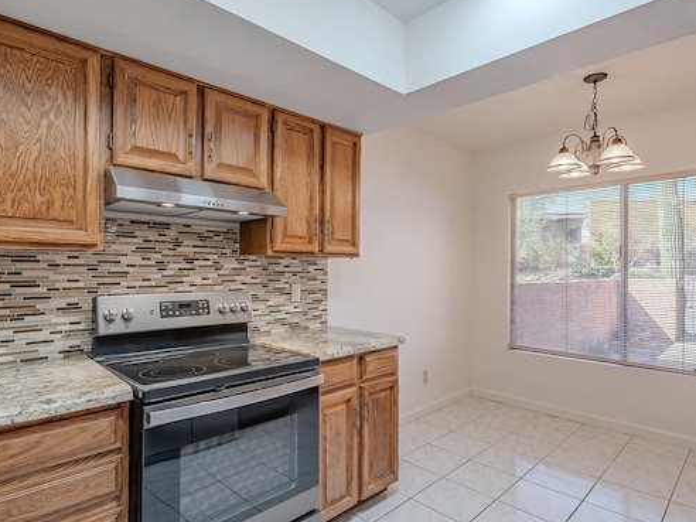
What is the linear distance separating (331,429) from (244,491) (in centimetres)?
56

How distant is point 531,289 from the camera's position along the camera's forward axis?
411cm

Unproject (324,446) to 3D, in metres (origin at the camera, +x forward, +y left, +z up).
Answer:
(2.05, 0.11, -0.88)

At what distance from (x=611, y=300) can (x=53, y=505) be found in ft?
12.8

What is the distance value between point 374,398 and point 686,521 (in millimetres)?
1717

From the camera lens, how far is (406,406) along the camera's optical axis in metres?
3.62

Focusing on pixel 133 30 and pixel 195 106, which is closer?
pixel 133 30

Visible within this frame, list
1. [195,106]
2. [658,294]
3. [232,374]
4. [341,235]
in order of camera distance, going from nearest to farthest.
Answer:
[232,374] → [195,106] → [341,235] → [658,294]

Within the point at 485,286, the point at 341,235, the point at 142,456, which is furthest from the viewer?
the point at 485,286

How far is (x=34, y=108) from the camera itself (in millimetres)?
1481

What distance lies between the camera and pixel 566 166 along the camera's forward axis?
266 cm

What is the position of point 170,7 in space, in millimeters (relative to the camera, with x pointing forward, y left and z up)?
(1393, 584, 830)

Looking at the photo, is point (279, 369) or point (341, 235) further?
point (341, 235)

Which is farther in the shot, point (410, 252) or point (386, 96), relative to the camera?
point (410, 252)

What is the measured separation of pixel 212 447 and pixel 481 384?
135 inches

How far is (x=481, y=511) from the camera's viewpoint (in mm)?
2339

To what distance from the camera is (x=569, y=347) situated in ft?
12.7

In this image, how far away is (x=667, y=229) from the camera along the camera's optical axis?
11.1 feet

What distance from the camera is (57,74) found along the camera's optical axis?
154 centimetres

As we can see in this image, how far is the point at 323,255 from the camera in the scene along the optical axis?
8.26ft

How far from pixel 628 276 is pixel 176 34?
3648 millimetres

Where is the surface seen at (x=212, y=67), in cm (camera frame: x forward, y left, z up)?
(179, 57, 81)

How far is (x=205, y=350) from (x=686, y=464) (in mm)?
3203
